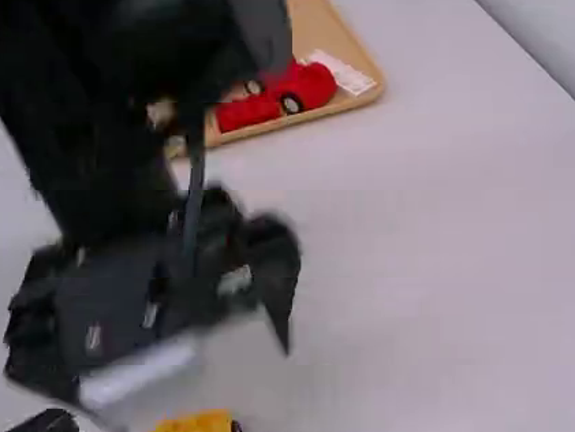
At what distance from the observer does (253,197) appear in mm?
504

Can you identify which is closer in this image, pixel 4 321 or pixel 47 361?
pixel 47 361

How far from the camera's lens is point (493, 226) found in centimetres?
44.6

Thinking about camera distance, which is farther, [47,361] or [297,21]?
[297,21]

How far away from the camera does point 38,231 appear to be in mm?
512

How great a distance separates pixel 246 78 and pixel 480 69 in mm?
478

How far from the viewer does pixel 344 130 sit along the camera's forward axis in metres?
0.553

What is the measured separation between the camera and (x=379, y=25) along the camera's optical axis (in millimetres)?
680

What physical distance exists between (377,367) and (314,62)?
346 mm

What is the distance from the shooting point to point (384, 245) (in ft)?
1.470

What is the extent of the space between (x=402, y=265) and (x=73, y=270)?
0.269 metres

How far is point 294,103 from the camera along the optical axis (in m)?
0.561

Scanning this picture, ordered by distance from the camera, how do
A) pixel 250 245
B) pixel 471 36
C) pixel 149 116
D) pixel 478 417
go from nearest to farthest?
pixel 149 116
pixel 250 245
pixel 478 417
pixel 471 36

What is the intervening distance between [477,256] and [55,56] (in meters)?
0.340

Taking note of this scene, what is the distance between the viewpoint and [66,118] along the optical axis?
0.217 m

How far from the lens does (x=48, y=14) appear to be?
0.650ft

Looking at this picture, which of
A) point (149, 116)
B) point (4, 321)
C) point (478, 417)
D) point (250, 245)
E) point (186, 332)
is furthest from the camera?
point (4, 321)

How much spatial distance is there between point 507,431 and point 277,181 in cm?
29.4

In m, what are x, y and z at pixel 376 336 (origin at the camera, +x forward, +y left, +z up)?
(0.392, -0.066, -0.090)

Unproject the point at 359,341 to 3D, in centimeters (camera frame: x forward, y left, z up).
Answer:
(39.3, -5.4, -9.3)

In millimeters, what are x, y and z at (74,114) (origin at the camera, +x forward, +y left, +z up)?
(217, 82, 39)

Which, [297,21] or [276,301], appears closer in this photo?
[276,301]

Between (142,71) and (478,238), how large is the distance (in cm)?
33.1
